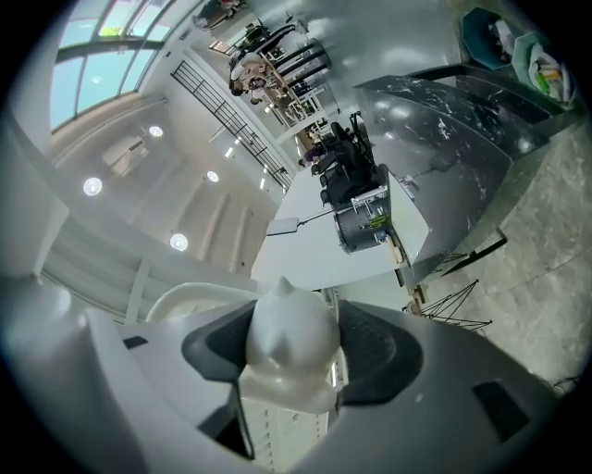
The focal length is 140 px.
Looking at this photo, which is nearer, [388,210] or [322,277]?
[388,210]

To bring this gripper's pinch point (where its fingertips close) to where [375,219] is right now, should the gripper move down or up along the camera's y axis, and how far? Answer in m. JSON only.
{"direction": "up", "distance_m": 0.147}

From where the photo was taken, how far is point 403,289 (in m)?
3.702

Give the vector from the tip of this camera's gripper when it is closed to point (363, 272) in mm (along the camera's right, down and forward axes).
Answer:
(746, 386, 1361)

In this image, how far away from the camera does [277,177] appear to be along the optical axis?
22.425 ft

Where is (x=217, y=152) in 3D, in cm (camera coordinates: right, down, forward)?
(-347.4, -355.2, 511.5)

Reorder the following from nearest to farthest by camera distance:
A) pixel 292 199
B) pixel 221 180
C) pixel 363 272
pixel 363 272, pixel 292 199, pixel 221 180

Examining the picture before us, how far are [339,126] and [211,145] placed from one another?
5.660 metres

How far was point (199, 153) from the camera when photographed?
15.886 feet

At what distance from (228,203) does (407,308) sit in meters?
7.424

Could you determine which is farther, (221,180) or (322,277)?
(221,180)

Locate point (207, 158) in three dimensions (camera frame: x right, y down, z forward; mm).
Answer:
(-3978, -3321, 5138)

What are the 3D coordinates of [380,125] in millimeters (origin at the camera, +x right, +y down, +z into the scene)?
(251, -328, 324)

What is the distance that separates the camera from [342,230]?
1855 millimetres

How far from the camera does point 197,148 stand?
468.5 centimetres

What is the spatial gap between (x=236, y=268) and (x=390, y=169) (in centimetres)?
640.7

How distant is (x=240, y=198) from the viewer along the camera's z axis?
6.968 metres

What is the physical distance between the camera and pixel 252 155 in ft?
18.727

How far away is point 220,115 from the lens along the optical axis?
409.7 centimetres

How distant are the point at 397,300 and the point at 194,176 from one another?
9.091 meters

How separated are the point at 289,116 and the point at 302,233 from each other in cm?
523.0

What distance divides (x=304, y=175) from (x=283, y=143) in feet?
8.861

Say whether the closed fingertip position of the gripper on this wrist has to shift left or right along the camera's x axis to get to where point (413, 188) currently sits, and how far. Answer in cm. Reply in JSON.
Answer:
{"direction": "right", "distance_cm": 33.7}

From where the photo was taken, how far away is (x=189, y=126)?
393.5cm

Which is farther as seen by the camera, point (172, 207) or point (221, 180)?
point (221, 180)

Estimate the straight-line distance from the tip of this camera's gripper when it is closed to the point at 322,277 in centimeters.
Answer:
169.4

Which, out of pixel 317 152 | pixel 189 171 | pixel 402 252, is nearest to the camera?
pixel 402 252
